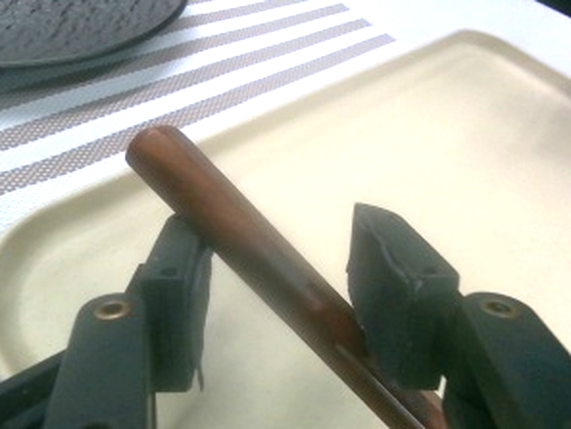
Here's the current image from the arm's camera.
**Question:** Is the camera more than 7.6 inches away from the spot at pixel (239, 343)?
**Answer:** nope

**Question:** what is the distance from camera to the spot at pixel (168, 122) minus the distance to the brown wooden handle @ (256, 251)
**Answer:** 3.9 inches

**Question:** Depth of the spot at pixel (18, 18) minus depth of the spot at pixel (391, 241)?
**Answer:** 4.0 inches

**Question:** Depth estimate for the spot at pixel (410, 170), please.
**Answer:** 8.4 inches

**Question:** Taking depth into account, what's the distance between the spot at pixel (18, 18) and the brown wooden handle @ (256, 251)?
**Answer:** 7.4 inches

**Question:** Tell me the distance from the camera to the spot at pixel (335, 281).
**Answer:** 6.0 inches

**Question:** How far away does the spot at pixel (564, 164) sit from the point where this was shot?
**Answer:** 10.3 inches

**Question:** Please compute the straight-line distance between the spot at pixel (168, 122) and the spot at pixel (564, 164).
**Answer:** 9.0 inches

